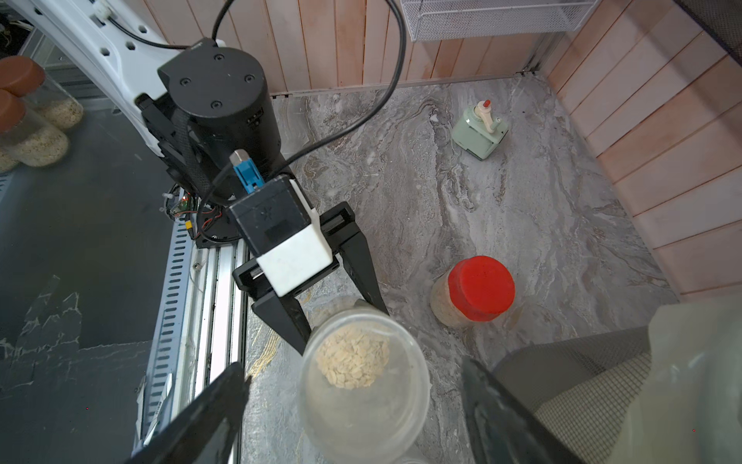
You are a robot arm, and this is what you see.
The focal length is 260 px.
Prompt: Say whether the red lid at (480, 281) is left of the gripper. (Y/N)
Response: N

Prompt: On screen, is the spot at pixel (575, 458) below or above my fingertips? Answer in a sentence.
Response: The spot at pixel (575, 458) appears below the fingertips in the 2D image.

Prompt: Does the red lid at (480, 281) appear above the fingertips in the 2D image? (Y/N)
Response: Y.

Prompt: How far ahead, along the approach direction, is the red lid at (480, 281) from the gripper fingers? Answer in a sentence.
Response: In the gripper's forward direction, the gap from the tips to the red lid at (480, 281) measures 183 mm.

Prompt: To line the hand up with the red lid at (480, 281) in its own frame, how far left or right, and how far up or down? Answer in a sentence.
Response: To center the red lid at (480, 281) on the tool axis, the gripper moves 143 mm to the right and 98 mm down.

